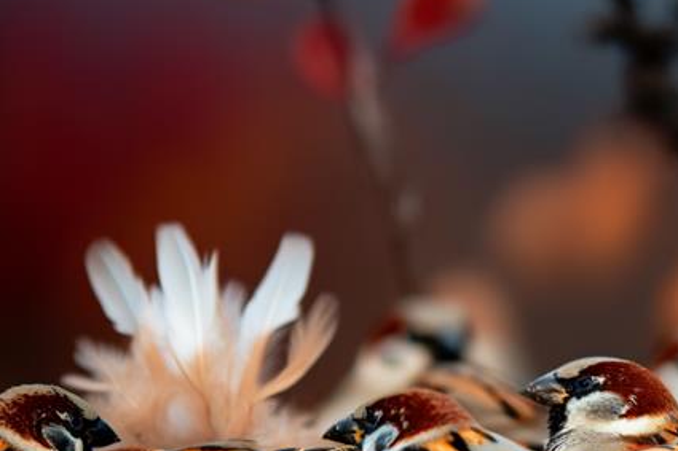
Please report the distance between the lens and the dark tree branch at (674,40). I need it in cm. Approximately 93.6 centimetres.
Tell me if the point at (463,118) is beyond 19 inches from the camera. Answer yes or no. Yes
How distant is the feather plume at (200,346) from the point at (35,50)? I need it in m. Close to 0.243 metres.
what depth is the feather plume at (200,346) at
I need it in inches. It's roughly 29.4 inches from the lens.
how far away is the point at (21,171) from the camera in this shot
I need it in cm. The camera is 94.5 centimetres from the point at (21,171).
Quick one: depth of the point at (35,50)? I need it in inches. Estimated at 37.1 inches.
